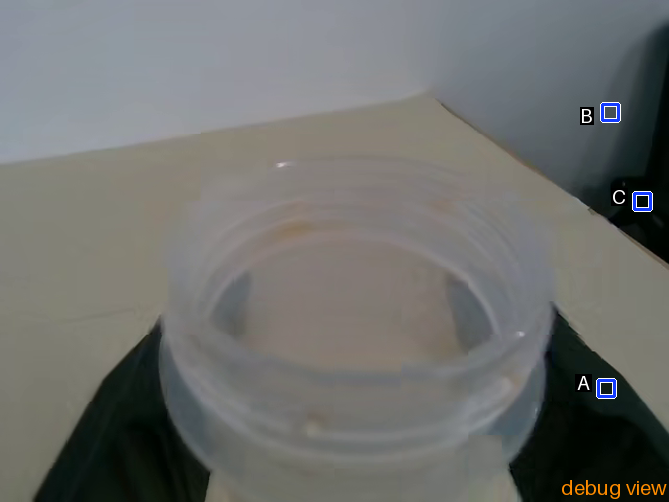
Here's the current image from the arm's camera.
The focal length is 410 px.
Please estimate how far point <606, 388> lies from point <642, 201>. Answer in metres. 0.972 metres
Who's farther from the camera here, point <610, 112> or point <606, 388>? Point <610, 112>
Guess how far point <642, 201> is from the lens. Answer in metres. 0.828 metres
